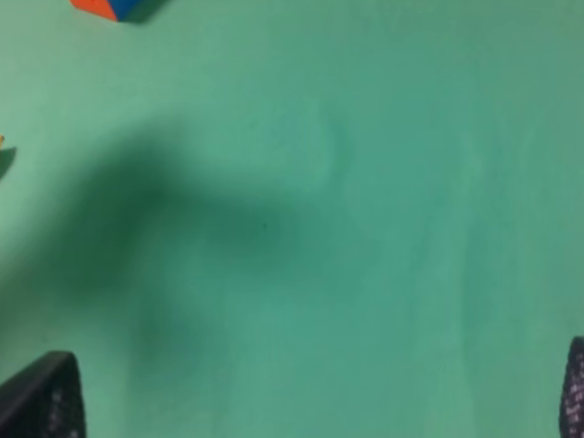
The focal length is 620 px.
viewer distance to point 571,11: 0.437 m
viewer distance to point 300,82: 0.453 m
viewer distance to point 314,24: 0.484 m
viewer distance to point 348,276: 0.360 m
